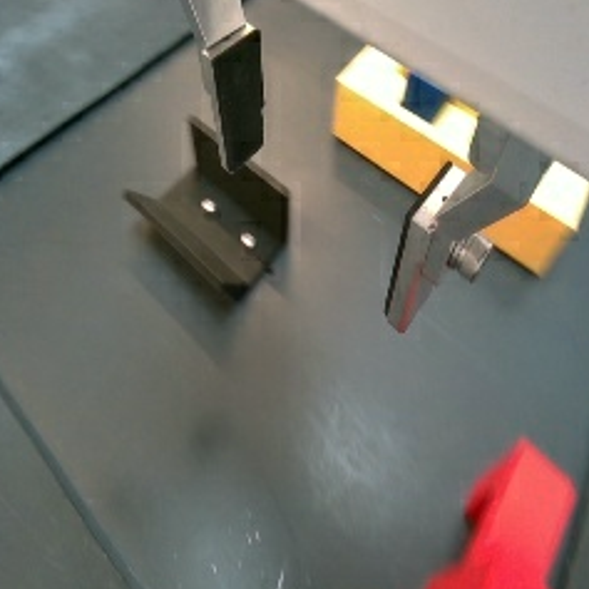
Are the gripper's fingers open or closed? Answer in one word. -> Open
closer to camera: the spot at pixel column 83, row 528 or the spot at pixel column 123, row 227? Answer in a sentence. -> Of the spot at pixel column 83, row 528 and the spot at pixel column 123, row 227, nearest the camera position is the spot at pixel column 83, row 528.
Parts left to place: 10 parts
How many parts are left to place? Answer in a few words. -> 10 parts
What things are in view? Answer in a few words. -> Gripper fingers, dark bracket, yellow block, red object
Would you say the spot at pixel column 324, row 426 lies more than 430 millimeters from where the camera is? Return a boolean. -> false
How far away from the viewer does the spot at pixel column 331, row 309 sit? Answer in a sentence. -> The distance between the lens and the spot at pixel column 331, row 309 is 335 millimeters.
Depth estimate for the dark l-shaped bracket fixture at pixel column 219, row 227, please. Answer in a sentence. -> The dark l-shaped bracket fixture at pixel column 219, row 227 lies at roughly 363 millimeters from the camera.
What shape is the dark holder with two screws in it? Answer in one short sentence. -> It is an open channel with a flat base and two raised sides.
